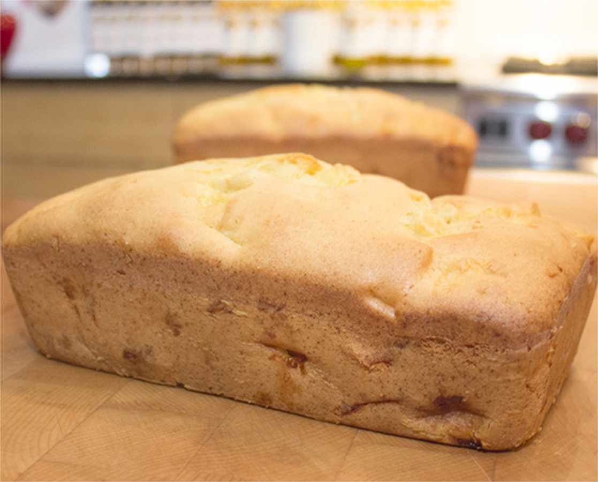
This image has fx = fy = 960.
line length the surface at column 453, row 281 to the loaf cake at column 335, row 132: 290 mm
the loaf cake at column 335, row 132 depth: 692 mm
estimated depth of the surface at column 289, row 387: 446 mm
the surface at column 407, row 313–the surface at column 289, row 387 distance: 67 mm
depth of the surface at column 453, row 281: 422 mm
